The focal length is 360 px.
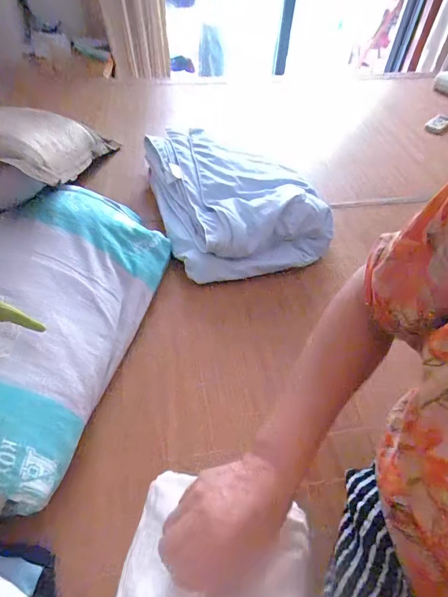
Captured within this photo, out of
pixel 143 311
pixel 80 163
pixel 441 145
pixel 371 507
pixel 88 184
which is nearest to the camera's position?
pixel 371 507

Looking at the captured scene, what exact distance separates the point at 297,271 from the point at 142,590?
59.1 centimetres

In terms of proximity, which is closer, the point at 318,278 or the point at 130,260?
the point at 130,260

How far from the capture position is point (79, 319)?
559 millimetres

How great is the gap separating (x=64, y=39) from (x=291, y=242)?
48.29 inches

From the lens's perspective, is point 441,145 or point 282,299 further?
point 441,145

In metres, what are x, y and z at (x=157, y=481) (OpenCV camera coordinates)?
(-0.077, 0.214, 0.417)

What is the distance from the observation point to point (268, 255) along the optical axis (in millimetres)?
738

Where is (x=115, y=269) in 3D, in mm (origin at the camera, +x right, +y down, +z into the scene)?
(-198, -53, 652)

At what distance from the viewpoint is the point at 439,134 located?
4.194 ft

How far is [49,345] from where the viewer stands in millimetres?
501

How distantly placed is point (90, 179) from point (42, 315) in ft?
2.10

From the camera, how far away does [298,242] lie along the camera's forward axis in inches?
29.66

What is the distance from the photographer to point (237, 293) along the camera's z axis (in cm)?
73.0

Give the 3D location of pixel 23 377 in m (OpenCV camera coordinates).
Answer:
(-0.260, 0.102, 0.462)

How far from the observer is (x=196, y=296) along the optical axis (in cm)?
71.3

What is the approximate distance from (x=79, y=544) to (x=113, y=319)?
1.034 feet

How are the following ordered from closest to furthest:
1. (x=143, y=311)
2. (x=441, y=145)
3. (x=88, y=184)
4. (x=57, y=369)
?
(x=57, y=369)
(x=143, y=311)
(x=88, y=184)
(x=441, y=145)

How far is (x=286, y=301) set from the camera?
0.74 m

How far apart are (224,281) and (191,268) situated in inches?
2.87

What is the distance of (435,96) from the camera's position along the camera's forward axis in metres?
1.33

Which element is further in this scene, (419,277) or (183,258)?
(183,258)

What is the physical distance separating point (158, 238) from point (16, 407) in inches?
16.12
